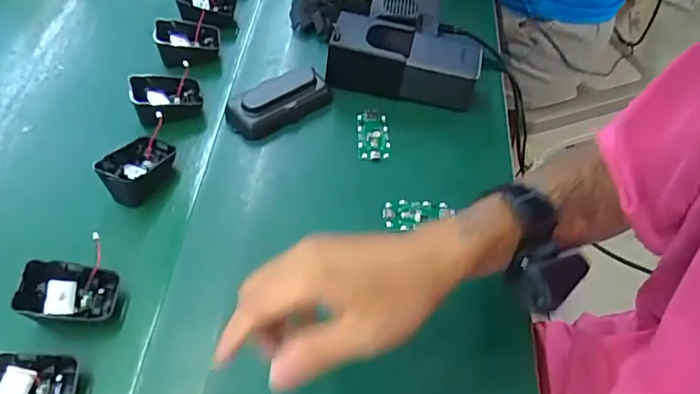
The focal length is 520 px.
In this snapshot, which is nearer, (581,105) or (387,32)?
(387,32)

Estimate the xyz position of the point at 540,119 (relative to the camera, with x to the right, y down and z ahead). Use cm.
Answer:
(33.5, -13.7, 92.4)

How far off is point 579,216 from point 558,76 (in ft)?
1.806

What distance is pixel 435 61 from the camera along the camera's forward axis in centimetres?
53.1

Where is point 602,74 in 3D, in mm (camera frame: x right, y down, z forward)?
(444, -215, 921)

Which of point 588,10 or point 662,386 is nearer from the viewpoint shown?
point 662,386

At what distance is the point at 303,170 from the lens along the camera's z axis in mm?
519

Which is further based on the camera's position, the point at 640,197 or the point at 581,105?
the point at 581,105

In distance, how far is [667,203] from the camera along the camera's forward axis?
38.0 cm

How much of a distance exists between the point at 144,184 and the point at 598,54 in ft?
2.475

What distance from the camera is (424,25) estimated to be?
0.577 m

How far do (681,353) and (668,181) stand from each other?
0.401 ft

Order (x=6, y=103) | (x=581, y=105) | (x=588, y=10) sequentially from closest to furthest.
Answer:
(x=6, y=103)
(x=588, y=10)
(x=581, y=105)

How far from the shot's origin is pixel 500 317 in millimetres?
415

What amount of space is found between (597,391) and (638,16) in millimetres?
1518

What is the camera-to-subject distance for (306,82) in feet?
1.786

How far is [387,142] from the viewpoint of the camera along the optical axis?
530mm

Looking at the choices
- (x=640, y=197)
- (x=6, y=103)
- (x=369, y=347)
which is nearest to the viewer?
(x=369, y=347)

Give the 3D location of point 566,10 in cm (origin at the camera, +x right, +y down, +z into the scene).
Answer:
(32.9, -28.2, 79.4)

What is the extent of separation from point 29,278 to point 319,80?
32.1 centimetres

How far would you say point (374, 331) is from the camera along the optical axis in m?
0.299

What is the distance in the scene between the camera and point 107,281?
0.423 metres

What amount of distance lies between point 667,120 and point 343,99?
1.001ft
